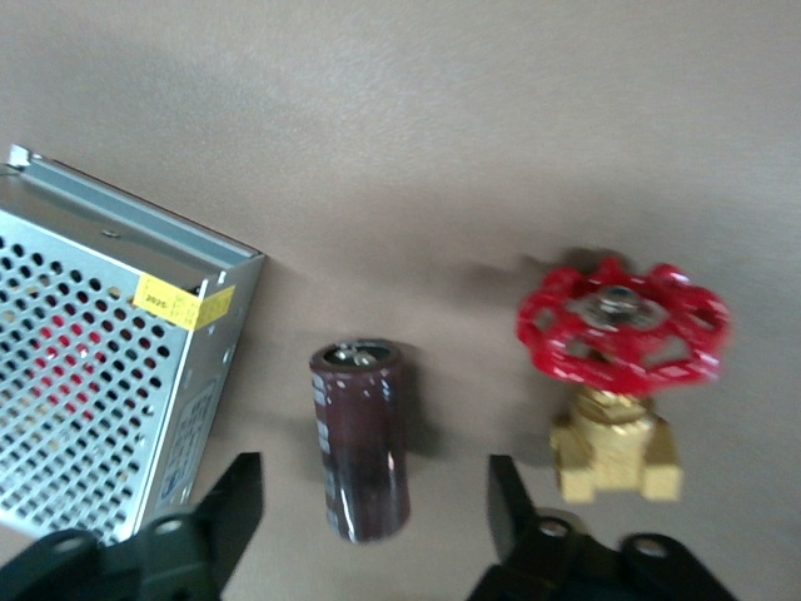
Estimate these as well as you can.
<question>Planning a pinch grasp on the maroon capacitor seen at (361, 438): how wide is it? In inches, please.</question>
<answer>1.1</answer>
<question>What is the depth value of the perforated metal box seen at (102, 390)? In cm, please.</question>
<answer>14.5</answer>
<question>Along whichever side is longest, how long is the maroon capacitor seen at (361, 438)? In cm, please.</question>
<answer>6.7</answer>
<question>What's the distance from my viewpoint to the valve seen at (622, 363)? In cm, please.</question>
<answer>11.1</answer>
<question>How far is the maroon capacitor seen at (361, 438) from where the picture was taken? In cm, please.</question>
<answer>15.2</answer>
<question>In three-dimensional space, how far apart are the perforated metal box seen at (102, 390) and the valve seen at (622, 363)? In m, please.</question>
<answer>0.145</answer>
